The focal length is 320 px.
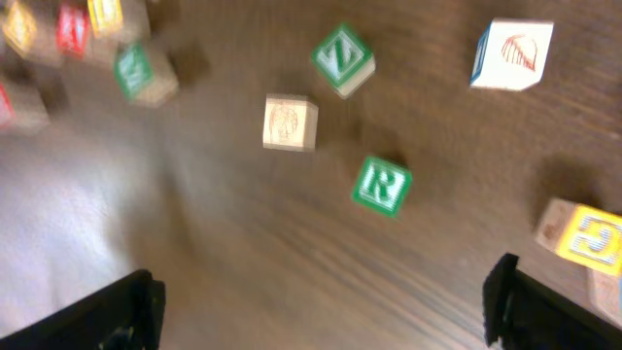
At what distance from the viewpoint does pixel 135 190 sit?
11.32 inches

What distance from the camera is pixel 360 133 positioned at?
228mm

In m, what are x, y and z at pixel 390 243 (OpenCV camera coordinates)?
(0.059, 0.050, 0.228)

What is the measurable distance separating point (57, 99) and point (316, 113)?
26.4cm

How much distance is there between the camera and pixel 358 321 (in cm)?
23.9

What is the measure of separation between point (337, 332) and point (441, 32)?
0.23 meters

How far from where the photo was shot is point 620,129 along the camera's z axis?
186mm

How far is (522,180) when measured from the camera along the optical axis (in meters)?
0.20

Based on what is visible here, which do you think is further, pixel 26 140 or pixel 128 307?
pixel 26 140

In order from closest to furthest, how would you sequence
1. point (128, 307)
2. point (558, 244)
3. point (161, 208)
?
point (128, 307), point (558, 244), point (161, 208)

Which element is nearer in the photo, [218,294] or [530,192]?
[530,192]

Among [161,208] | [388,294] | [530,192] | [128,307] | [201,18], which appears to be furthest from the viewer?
[161,208]

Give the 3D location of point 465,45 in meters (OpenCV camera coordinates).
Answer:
(0.103, -0.085, 0.205)

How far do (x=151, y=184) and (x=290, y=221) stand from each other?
0.13 m

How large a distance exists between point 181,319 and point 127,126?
0.595 feet

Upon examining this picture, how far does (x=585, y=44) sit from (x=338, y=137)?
0.523ft

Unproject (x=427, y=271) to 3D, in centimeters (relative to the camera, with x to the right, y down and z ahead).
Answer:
(8.4, 6.9, 22.2)

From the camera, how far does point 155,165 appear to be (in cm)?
28.0

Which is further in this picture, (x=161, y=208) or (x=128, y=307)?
(x=161, y=208)

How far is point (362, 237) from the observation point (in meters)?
0.23

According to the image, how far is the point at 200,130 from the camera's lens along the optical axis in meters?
0.27

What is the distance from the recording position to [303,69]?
237 millimetres

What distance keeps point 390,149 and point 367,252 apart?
77mm
